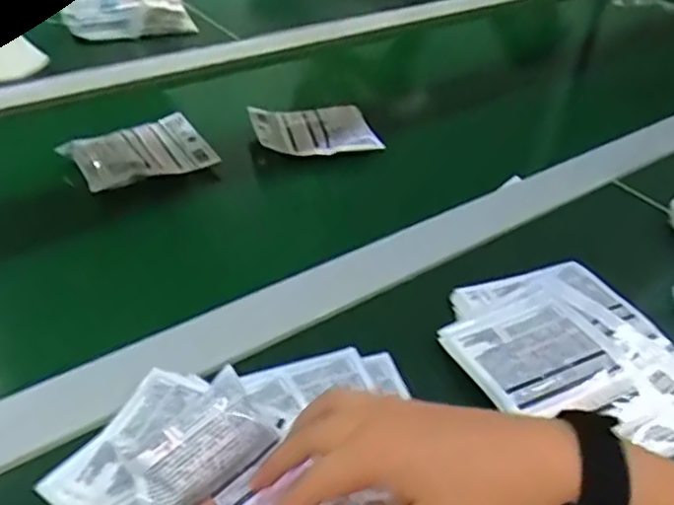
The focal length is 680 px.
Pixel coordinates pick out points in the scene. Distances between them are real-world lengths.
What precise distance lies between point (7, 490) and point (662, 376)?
0.47 metres

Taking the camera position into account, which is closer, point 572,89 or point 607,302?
point 607,302

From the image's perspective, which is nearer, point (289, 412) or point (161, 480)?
point (161, 480)

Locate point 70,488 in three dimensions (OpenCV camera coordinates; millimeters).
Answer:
(-154, 136, 391)

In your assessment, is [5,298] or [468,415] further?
[5,298]

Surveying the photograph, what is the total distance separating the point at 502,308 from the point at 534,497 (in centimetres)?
25.4

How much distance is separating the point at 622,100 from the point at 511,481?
1.39 meters

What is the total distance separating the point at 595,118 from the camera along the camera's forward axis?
60.24 inches

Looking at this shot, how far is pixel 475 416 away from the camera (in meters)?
0.31

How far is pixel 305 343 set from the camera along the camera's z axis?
0.51m

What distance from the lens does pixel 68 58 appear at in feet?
2.97

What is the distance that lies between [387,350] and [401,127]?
0.94 meters

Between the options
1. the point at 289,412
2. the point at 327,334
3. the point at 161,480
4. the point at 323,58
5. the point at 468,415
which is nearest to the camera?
the point at 468,415

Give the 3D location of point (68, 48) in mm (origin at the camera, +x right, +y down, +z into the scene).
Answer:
(-357, -270, 901)

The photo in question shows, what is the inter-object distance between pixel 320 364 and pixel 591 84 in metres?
1.23

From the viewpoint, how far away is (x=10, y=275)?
3.916 ft

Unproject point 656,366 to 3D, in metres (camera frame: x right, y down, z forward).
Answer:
(0.229, 0.082, 0.486)

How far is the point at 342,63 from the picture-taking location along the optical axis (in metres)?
1.32

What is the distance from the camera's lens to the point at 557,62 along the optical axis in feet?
4.77

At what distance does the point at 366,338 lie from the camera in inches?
19.73

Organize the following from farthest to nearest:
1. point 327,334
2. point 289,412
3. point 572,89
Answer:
point 572,89, point 327,334, point 289,412

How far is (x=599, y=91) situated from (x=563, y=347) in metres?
1.16

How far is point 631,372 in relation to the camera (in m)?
0.47
